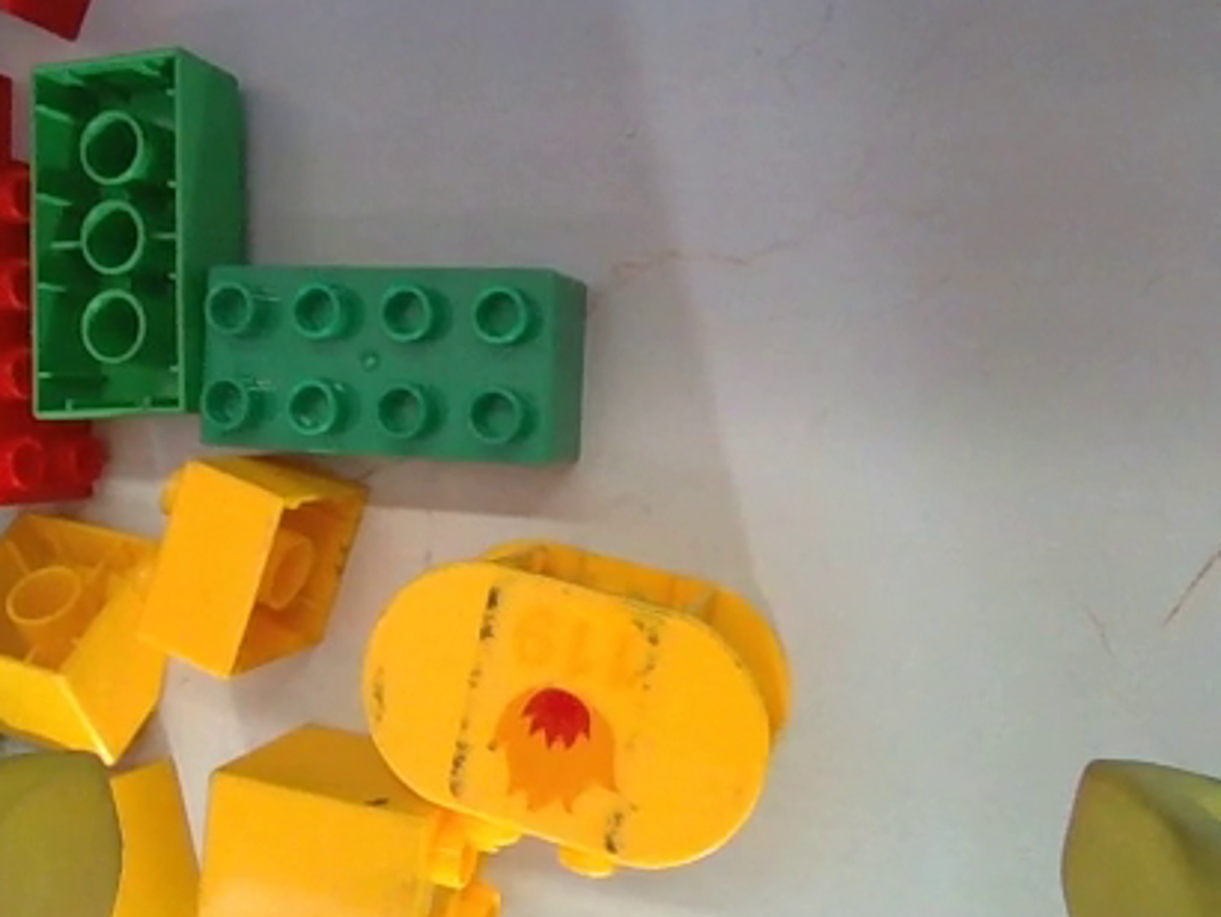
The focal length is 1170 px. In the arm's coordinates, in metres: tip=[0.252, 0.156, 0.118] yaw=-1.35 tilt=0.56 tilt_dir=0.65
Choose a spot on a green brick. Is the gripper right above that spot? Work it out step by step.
Green brick: pixel (436, 364)
Going straight down, the gripper lands at: (725, 654)
Gap right in the picture: about -0.049 m
Gap up in the picture: about 0.043 m
Picture right, in the arm's axes = (cos(yaw), sin(yaw)) = (cos(-1.35), sin(-1.35)) = (0.219, -0.976)
Picture up, in the arm's axes = (-sin(yaw), cos(yaw)) = (0.976, 0.219)
Move = gap right * picture right + gap up * picture up = -0.049 * (0.219, -0.976) + 0.043 * (0.976, 0.219) = (0.031, 0.057) m
Target = tip + move = (0.252, 0.156) + (0.031, 0.057) = (0.283, 0.213) m
Distance to move = sqrt(0.031^2 + 0.057^2) = 0.065 m
Lined up (within 0.02 m)? 0.065 >= 0.02, so no
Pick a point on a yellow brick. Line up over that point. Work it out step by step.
Yellow brick: pixel (31, 641)
Going straight down, the gripper lands at: (725, 654)
Gap right in the picture: about -0.123 m
Gap up in the picture: about -0.005 m
Picture right, in the arm's axes = (cos(yaw), sin(yaw)) = (cos(-1.35), sin(-1.35)) = (0.219, -0.976)
Picture up, in the arm's axes = (-sin(yaw), cos(yaw)) = (0.976, 0.219)
Move = gap right * picture right + gap up * picture up = -0.123 * (0.219, -0.976) + (-0.005) * (0.976, 0.219) = (-0.032, 0.119) m
Target = tip + move = (0.252, 0.156) + (-0.032, 0.119) = (0.220, 0.275) m
Distance to move = sqrt((-0.032)^2 + 0.119^2) = 0.123 m
Lined up before the move (within 0.02 m)? 0.123 >= 0.02, so no
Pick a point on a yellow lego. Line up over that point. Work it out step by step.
Yellow lego: pixel (340, 888)
Going straight down, the gripper lands at: (725, 654)
Gap right in the picture: about -0.059 m
Gap up in the picture: about -0.039 m
Picture right, in the arm's axes = (cos(yaw), sin(yaw)) = (cos(-1.35), sin(-1.35)) = (0.219, -0.976)
Picture up, in the arm's axes = (-sin(yaw), cos(yaw)) = (0.976, 0.219)
Move = gap right * picture right + gap up * picture up = -0.059 * (0.219, -0.976) + (-0.039) * (0.976, 0.219) = (-0.051, 0.049) m
Target = tip + move = (0.252, 0.156) + (-0.051, 0.049) = (0.201, 0.205) m
Distance to move = sqrt((-0.051)^2 + 0.049^2) = 0.071 m
Lined up before the move (within 0.02 m)? 0.071 >= 0.02, so no
